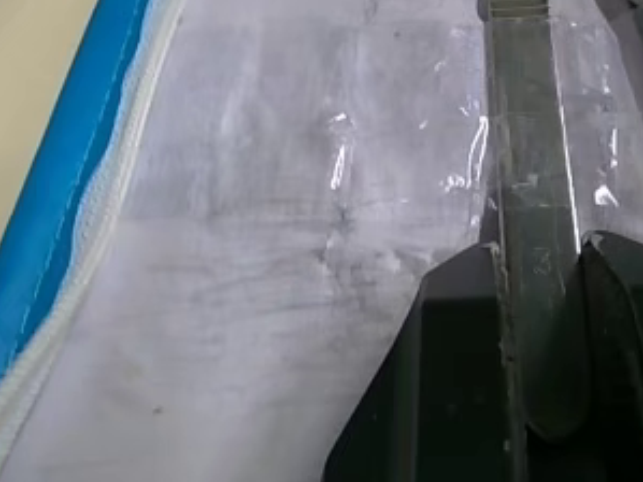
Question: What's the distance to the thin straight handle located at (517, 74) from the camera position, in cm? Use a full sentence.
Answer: The thin straight handle located at (517, 74) sits 11.7 cm from the camera.

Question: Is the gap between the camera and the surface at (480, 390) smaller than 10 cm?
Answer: Yes

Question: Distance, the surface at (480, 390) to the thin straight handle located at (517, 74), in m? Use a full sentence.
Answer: The Euclidean distance from the surface at (480, 390) to the thin straight handle located at (517, 74) measures 0.063 m.

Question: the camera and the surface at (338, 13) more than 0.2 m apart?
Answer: No

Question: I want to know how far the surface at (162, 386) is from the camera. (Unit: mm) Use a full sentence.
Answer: The estimated depth of the surface at (162, 386) from the camera is 101 mm.

